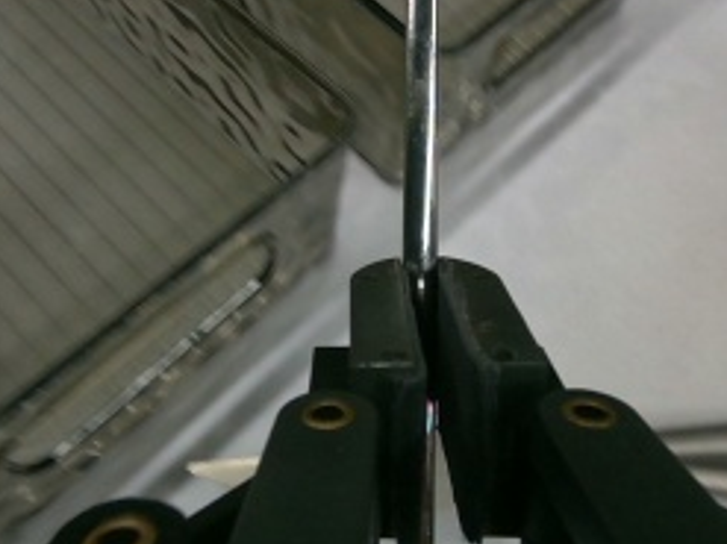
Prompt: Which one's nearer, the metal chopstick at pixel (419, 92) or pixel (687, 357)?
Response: The metal chopstick at pixel (419, 92).

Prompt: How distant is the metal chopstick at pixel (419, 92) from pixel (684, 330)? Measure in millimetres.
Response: ~187 mm.

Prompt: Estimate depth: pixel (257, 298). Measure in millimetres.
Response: ~200 mm.

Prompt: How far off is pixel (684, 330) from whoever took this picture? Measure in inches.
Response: ~9 in.

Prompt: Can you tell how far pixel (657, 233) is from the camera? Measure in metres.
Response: ~0.25 m.

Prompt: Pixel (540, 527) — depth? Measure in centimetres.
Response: ~7 cm.

